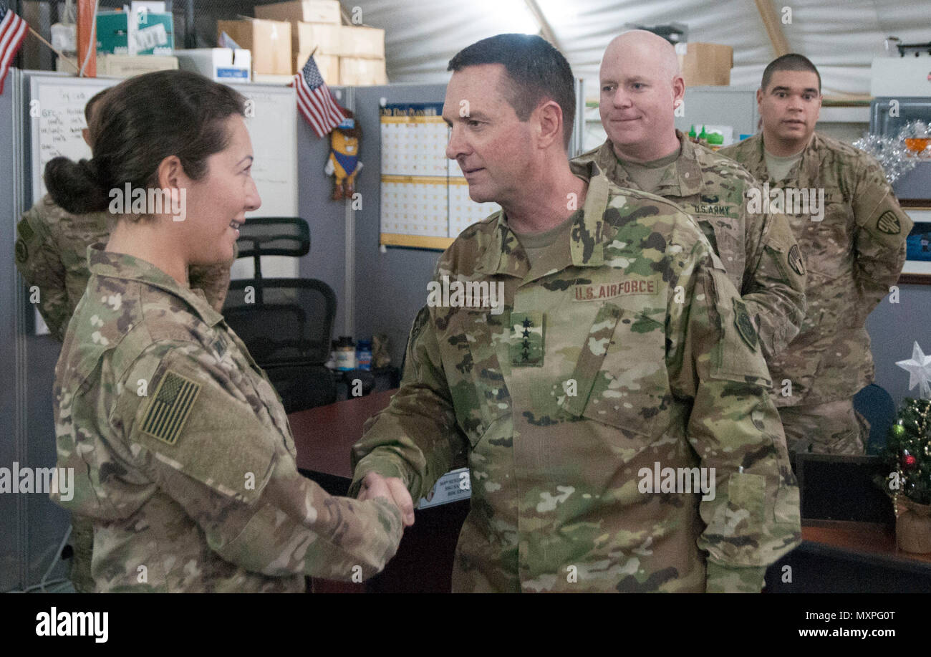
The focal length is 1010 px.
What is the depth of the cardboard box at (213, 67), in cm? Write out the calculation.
Edge pixels: (178, 64), (251, 64)
True span ≈ 31.7 cm
Span in the image = 251 - 178 = 73 px
Distance = focal length × true span / span in the image = 1010 × 31.7 / 73 = 438.6 cm
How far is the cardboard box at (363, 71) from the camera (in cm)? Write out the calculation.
Edge pixels: (339, 71), (386, 71)
True span ≈ 28.4 cm
Span in the image = 386 - 339 = 47 px
Distance = focal length × true span / span in the image = 1010 × 28.4 / 47 = 610.3 cm
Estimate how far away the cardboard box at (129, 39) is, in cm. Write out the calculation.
Edge pixels: (97, 32), (173, 33)
True span ≈ 31.7 cm
Span in the image = √((173 - 97)² + (33 - 32)²) = 76 px
Distance = focal length × true span / span in the image = 1010 × 31.7 / 76 = 421.3 cm
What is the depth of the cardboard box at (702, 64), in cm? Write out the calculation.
Edge pixels: (678, 59), (732, 59)
True span ≈ 29.6 cm
Span in the image = 732 - 678 = 54 px
Distance = focal length × true span / span in the image = 1010 × 29.6 / 54 = 553.6 cm
